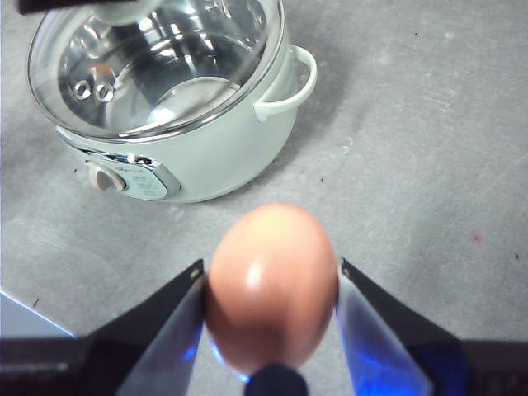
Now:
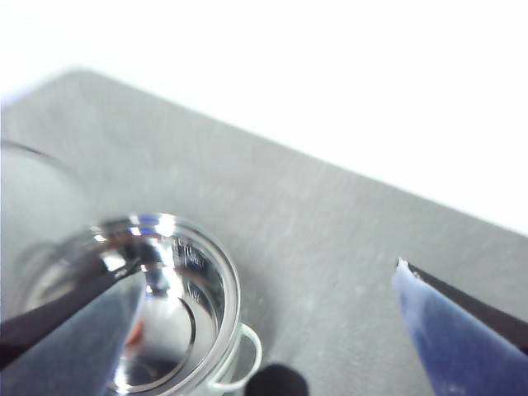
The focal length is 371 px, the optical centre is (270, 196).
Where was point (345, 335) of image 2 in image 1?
[430, 84]
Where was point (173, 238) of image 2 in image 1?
out of view
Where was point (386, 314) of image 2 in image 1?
[486, 57]
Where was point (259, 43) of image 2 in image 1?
out of view
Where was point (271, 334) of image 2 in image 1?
[338, 94]
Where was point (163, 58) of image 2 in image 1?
out of view
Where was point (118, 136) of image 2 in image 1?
out of view
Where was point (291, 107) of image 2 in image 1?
out of view
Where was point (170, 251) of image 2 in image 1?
out of view
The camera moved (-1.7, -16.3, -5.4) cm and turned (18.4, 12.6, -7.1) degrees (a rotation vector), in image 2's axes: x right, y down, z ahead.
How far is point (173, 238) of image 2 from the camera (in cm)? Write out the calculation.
In image 1: out of view, so can't triangulate
Estimated depth ≈ 45.0 cm
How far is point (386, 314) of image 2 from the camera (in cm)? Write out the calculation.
In image 1: (486, 57)
Lens distortion: small
With the camera's turn undone = (486, 57) rotated by (-18.4, -12.6, 7.1) degrees = (386, 208)
Parallax in y = 208 − 314 = -106 px
Pixels from centre = 208 − 196 = 12 px
Depth = (focal length × move down − pixels from centre × move ahead) / parallax = (371 × (-16.3) − 12 × (-5.4)) / (-106) = (-6047.3 − (-64.8)) / (-106) = -5982.5 / (-106) = 56.4 cm
